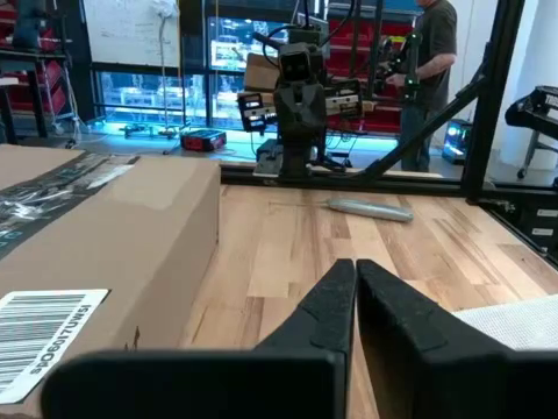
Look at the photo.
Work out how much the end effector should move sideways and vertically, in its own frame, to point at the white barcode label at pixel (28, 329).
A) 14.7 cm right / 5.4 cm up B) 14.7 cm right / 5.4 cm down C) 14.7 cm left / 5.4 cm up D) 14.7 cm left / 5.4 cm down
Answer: D
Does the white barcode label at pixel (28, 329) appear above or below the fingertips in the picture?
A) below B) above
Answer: A
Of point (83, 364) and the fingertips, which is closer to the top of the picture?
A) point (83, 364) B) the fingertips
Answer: B
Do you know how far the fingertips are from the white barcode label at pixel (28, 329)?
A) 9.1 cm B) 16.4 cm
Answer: B
